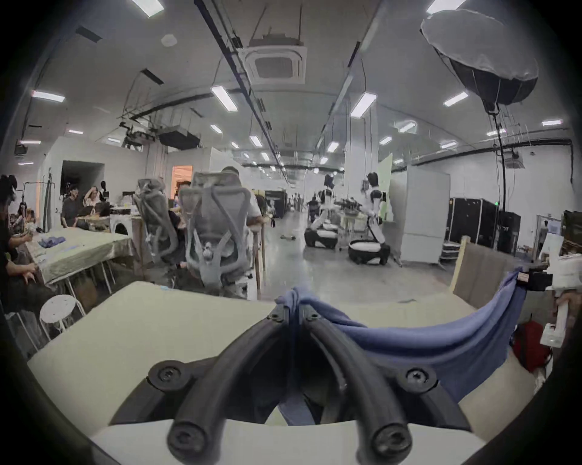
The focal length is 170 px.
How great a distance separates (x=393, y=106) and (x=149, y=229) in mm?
7597

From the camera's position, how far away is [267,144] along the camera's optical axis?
692.7cm

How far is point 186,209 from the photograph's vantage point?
1.011 metres

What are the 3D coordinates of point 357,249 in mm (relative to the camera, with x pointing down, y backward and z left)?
(261, -2656, -1057)

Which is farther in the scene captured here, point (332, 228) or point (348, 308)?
point (332, 228)

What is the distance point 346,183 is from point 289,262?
3.970 meters

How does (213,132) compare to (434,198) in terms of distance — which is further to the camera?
(213,132)

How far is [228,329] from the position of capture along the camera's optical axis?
546 millimetres

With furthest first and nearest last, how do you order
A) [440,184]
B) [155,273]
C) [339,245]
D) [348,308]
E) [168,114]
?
[168,114] > [339,245] > [440,184] > [155,273] > [348,308]

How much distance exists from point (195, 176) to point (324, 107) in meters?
6.225

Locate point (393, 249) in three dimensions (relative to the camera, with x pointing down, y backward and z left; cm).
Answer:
(32.0, -292.9, -194.3)

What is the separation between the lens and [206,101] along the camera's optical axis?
14.519ft

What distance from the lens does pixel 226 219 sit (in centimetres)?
104.8

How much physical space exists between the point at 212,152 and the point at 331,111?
4441 millimetres

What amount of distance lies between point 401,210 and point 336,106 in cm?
393.3

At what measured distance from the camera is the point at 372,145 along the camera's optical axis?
494.0 centimetres

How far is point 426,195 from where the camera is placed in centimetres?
237.4

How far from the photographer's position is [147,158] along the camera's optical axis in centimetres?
468.0

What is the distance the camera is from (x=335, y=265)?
2.613 metres

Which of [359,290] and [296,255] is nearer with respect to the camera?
[359,290]

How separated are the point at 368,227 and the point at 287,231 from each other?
2697 mm

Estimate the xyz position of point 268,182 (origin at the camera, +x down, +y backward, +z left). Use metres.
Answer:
(-2.192, -7.250, 0.996)

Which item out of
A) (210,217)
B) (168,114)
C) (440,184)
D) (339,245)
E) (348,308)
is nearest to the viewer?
(348,308)
